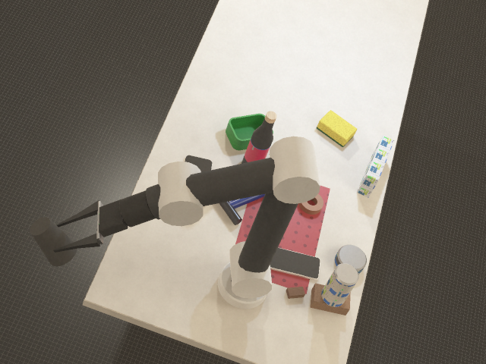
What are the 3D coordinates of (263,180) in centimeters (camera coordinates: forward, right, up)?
(214.2, 4.6, 0.3)

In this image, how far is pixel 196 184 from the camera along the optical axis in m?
2.193

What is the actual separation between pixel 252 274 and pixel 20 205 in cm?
122.7

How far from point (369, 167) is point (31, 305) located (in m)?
1.188

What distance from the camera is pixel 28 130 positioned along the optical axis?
3.548m

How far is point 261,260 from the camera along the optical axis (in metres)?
2.388

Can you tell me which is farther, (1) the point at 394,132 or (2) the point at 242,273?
(1) the point at 394,132

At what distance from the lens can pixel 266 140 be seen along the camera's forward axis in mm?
2690

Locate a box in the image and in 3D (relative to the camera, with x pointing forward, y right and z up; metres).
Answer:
[375, 166], at (2.815, 0.387, 0.045)

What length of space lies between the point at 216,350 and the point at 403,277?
129.1 centimetres

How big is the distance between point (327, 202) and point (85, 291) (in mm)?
921

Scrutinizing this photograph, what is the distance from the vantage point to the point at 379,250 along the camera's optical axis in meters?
3.602

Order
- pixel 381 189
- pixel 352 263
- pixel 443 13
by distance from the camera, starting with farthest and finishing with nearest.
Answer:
pixel 443 13 → pixel 381 189 → pixel 352 263

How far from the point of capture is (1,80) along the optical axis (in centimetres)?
365.5

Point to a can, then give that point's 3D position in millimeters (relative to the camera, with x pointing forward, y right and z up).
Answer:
(339, 284), at (2469, 248, -263)

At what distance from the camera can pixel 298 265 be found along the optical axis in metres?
2.640

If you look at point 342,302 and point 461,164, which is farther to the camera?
point 461,164

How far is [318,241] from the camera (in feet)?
8.910

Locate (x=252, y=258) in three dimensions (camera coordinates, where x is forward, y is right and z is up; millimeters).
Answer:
(2391, 24, -191)
